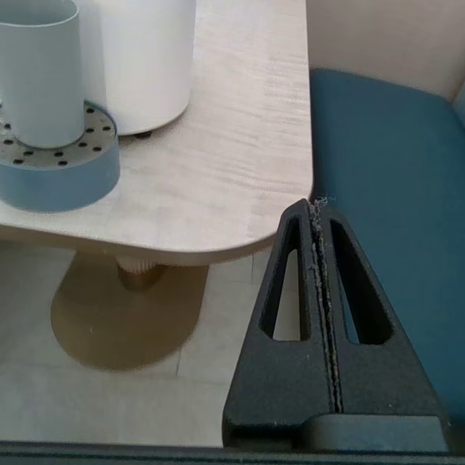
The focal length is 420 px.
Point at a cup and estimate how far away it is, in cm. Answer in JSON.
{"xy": [26, 30], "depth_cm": 29.4}
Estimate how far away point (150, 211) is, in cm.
40.2
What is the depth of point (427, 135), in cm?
120.0
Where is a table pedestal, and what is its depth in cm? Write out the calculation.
Pixel: (126, 302)
Edges: (52, 305), (195, 322)
Apparent span = sqrt((195 - 52)^2 + (322 - 305)^2) = 144 px
Physical span ≈ 38.9 cm
Distance = focal length * physical span / apparent span = 420 * 38.9 / 144 = 113.5 cm
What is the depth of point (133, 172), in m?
0.439
